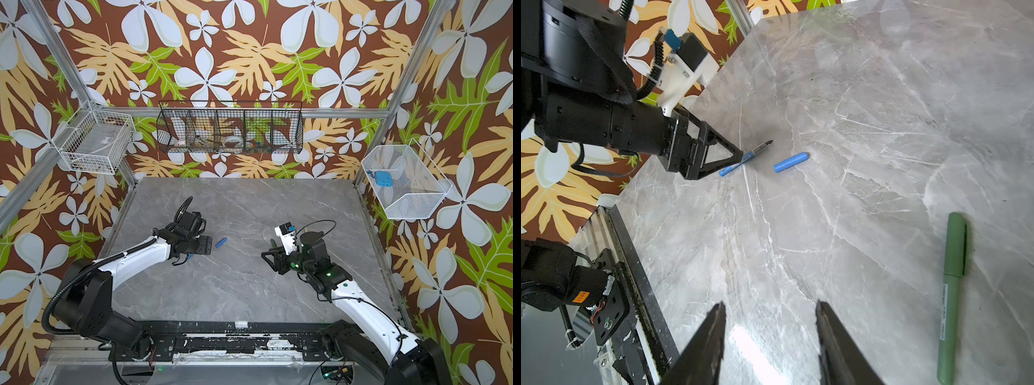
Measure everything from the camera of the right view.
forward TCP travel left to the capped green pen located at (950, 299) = 6.4 cm
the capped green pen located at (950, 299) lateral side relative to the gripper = right
